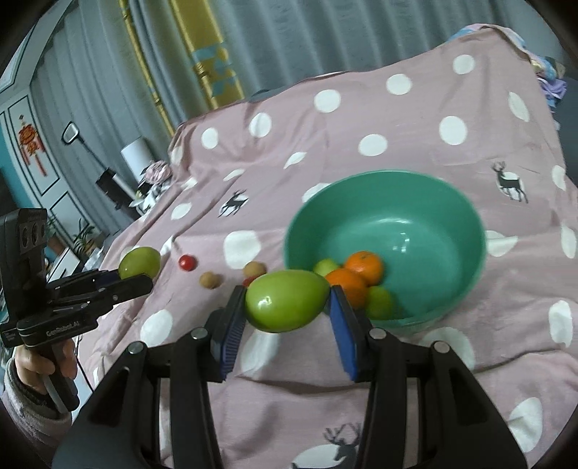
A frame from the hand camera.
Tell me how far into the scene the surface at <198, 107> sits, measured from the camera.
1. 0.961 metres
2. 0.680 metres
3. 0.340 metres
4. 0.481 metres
1
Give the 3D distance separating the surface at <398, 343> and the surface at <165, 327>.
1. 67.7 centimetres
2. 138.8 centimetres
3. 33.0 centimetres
3
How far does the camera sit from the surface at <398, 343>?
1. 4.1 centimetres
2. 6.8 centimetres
2
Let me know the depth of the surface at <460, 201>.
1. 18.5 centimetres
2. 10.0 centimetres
1
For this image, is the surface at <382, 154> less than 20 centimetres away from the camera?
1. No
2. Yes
1
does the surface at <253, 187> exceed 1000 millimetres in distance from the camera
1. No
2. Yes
1
